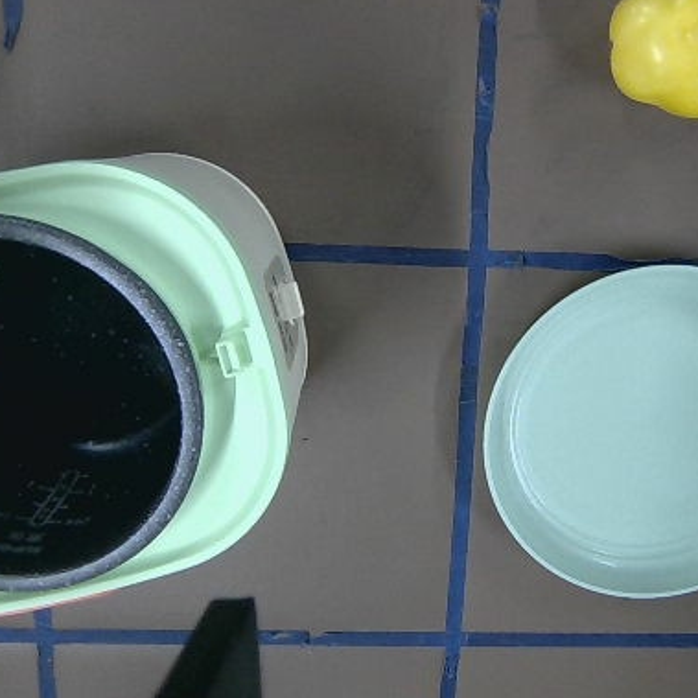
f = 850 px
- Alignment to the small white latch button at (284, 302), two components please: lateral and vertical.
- 8.4 cm left, 3.9 cm up
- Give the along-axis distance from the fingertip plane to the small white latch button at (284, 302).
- about 21.1 cm
